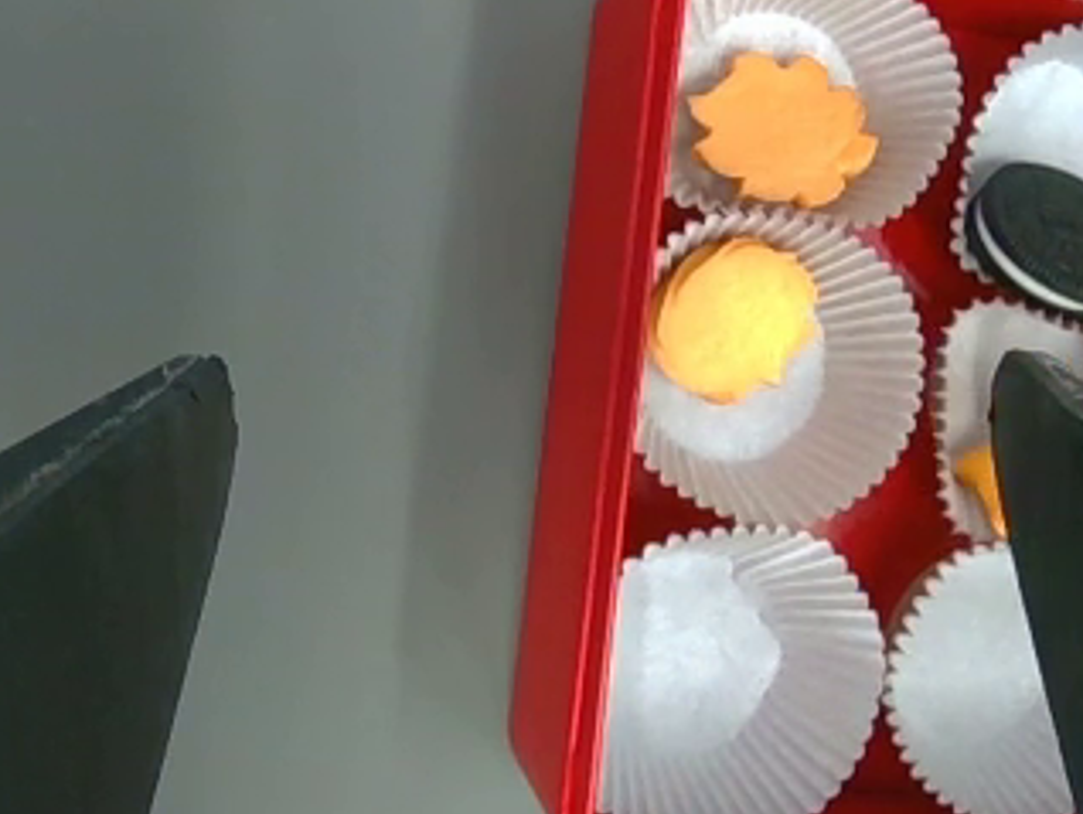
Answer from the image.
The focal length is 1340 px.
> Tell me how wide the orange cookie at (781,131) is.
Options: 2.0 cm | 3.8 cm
3.8 cm
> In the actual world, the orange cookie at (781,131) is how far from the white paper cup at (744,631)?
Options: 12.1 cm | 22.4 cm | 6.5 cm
12.1 cm
